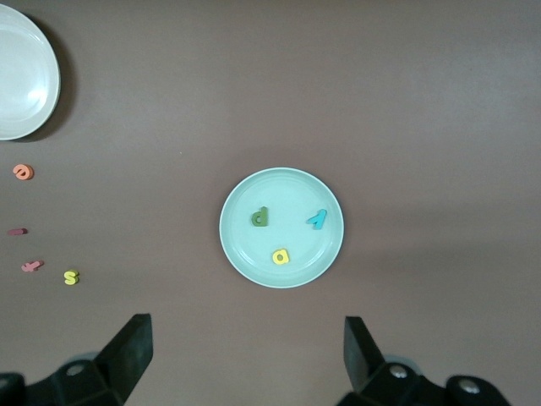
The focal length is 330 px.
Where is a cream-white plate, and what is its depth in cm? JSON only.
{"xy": [21, 73], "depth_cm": 51.6}
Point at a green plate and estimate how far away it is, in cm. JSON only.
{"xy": [287, 190], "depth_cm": 53.4}
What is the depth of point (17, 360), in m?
0.605
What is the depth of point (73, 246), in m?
0.566
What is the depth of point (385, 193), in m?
0.535
